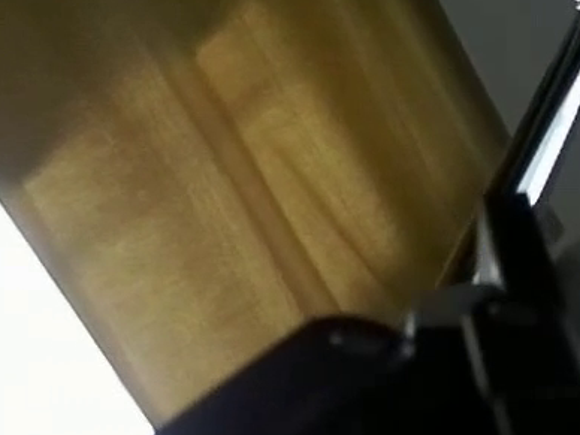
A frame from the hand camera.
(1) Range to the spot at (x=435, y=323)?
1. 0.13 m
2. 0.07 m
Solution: 1. 0.13 m
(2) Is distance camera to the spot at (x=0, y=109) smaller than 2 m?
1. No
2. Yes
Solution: 2. Yes
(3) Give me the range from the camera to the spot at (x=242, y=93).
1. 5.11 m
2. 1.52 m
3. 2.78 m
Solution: 2. 1.52 m
